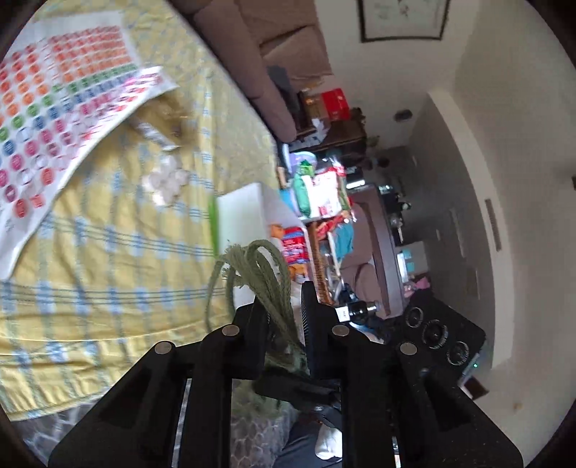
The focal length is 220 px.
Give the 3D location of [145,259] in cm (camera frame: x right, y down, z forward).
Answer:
(-11.9, 2.3, 16.1)

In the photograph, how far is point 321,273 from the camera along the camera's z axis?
72.3cm

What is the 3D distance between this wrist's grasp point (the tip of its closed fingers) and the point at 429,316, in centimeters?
11.7

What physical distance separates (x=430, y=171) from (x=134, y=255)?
13.102ft

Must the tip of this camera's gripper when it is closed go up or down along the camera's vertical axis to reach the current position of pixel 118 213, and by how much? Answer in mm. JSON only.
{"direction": "up", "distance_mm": 50}

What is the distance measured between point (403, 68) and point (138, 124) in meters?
2.808

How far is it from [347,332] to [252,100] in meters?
1.294

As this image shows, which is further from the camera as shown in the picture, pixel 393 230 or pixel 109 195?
pixel 393 230

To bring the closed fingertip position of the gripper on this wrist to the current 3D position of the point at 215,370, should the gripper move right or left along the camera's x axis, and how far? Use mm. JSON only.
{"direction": "left", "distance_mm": 22}

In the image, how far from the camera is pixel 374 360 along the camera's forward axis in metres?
0.061

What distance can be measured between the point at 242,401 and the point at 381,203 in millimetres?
2402

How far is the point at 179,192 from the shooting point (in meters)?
0.223

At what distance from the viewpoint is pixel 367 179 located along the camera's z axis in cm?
369.5

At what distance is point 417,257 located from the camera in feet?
12.989

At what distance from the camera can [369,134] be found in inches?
124.49

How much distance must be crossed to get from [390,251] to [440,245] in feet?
6.466

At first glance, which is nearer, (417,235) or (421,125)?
(421,125)

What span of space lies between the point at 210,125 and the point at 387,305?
2.421m

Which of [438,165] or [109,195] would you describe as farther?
[438,165]

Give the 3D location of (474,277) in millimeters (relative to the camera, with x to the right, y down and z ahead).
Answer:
(2747, 662, 2338)

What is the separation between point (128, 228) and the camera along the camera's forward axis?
5.87 inches

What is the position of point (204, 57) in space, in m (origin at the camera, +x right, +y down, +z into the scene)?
(-0.166, -0.353, 0.323)

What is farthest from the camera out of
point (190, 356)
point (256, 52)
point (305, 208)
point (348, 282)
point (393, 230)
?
point (393, 230)

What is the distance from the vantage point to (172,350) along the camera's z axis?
0.064m

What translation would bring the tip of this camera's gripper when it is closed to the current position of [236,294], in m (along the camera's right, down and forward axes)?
(-0.061, 0.041, 0.130)

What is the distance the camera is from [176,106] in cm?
19.7

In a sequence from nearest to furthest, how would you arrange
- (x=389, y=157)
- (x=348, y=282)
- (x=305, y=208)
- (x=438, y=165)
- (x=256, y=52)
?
(x=305, y=208)
(x=256, y=52)
(x=348, y=282)
(x=438, y=165)
(x=389, y=157)
